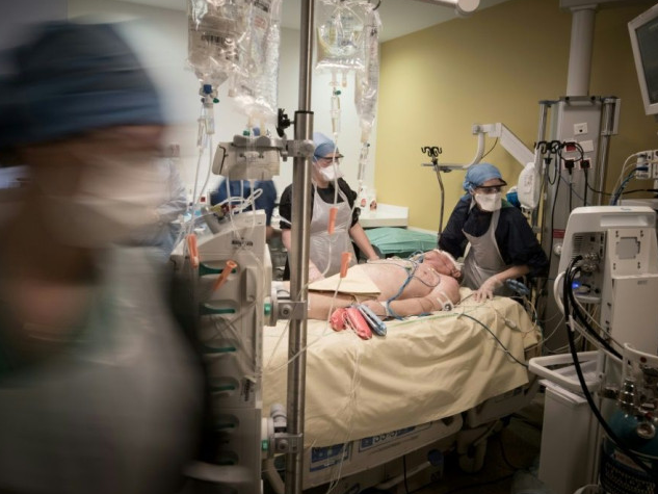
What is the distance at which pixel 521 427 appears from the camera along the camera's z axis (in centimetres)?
285

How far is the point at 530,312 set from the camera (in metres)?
2.63

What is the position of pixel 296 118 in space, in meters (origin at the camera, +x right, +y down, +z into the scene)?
(-0.08, -0.33, 1.21)

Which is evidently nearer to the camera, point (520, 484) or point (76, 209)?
point (76, 209)

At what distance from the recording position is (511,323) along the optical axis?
7.63ft

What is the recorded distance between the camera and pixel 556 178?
2.99 metres

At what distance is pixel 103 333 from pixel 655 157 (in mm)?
2501

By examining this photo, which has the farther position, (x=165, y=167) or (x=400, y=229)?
(x=400, y=229)

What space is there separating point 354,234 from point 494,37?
2.20 meters

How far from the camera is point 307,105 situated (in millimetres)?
1215

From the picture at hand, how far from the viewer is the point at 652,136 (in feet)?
9.91

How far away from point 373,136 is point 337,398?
13.6 feet

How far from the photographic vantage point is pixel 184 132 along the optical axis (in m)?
0.95

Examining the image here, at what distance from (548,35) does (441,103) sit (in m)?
1.14

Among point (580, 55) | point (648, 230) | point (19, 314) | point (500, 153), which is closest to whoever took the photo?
point (19, 314)

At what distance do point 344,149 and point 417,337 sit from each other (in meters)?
3.41

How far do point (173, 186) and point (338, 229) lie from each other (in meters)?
1.88

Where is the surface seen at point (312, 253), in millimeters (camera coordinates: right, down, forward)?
(-97, 37, 2792)

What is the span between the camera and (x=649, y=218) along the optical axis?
1.68 m

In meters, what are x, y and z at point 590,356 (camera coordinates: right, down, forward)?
(1.10, 0.46, 1.97)

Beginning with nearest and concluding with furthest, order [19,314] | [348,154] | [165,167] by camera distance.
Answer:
[19,314], [165,167], [348,154]

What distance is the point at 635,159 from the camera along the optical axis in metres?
3.14

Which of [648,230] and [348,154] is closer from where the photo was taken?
[648,230]
